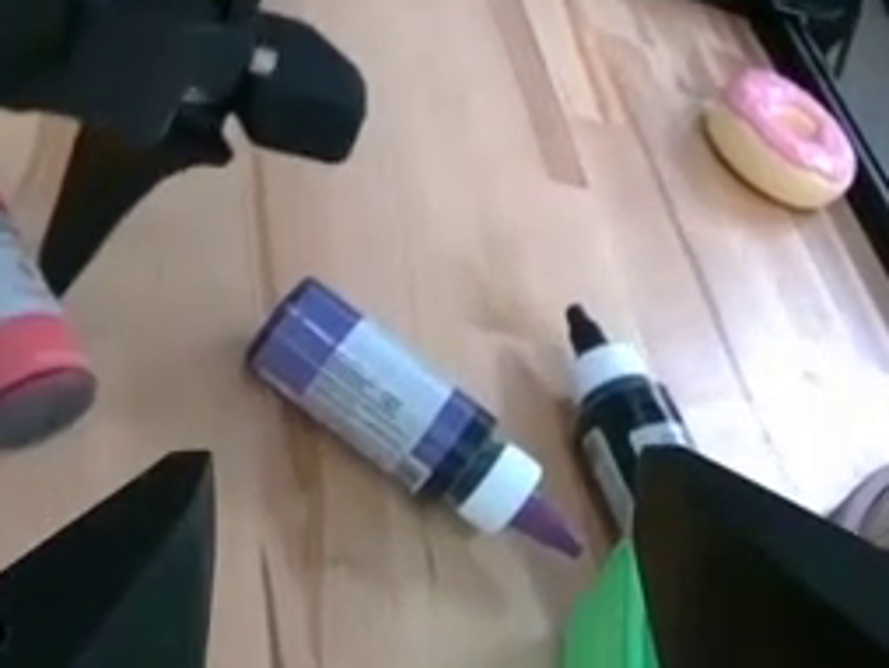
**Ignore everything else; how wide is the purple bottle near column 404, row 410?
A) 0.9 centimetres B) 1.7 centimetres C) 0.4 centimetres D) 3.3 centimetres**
D

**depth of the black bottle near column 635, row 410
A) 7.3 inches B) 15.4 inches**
B

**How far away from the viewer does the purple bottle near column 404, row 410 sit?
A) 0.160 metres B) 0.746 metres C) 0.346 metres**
C

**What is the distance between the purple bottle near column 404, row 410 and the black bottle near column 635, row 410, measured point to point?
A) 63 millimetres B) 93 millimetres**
B

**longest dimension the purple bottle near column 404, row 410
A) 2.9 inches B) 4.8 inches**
B

